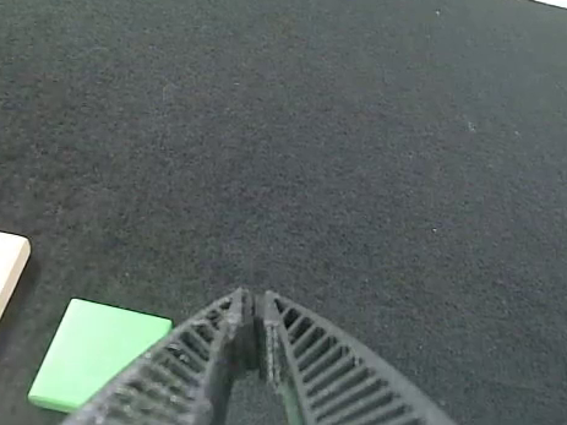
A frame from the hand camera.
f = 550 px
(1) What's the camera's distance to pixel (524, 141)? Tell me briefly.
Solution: Pixel (524, 141) sits 29.3 cm from the camera.
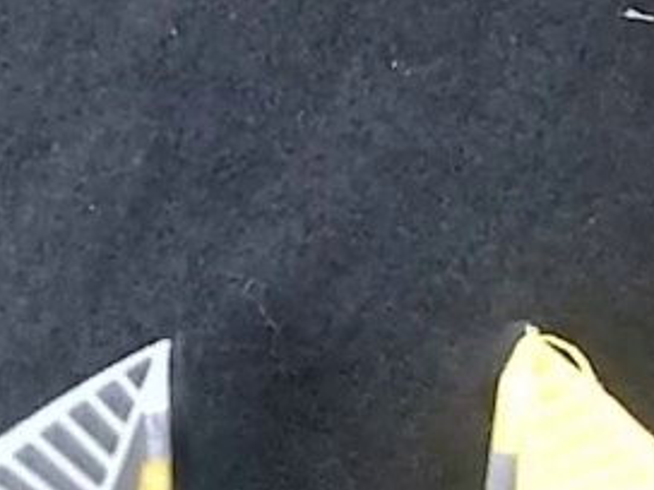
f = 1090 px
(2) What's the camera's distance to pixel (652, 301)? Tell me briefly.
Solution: Pixel (652, 301) sits 14.7 cm from the camera.
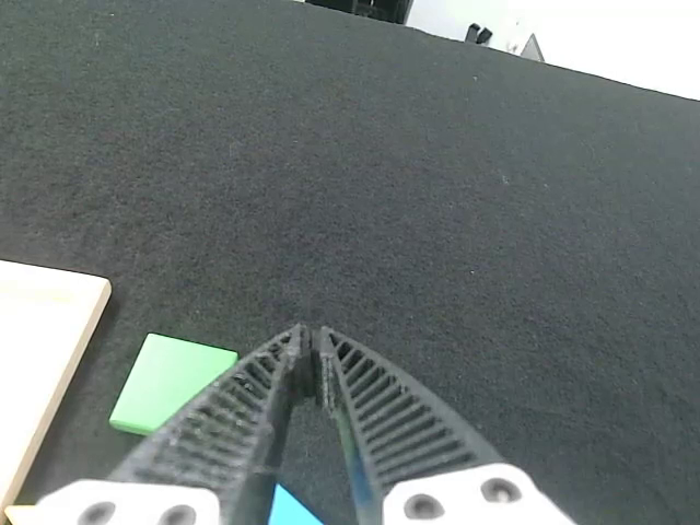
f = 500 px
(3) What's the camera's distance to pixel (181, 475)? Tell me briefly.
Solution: Pixel (181, 475) sits 7.9 cm from the camera.
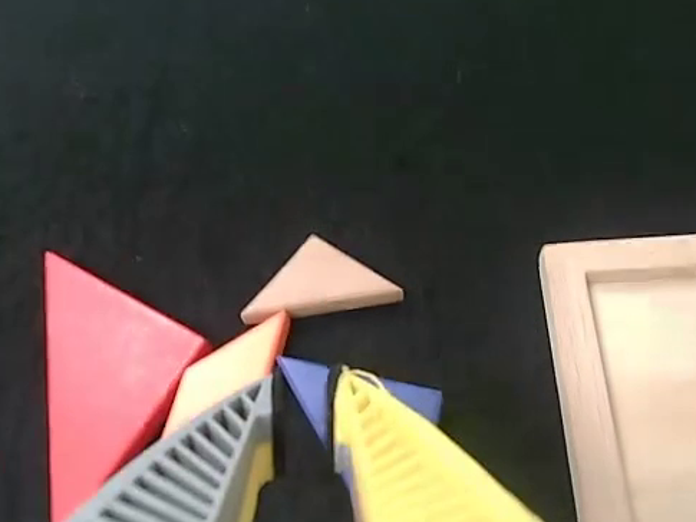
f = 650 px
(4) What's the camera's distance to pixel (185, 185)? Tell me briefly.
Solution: Pixel (185, 185) sits 22.5 cm from the camera.
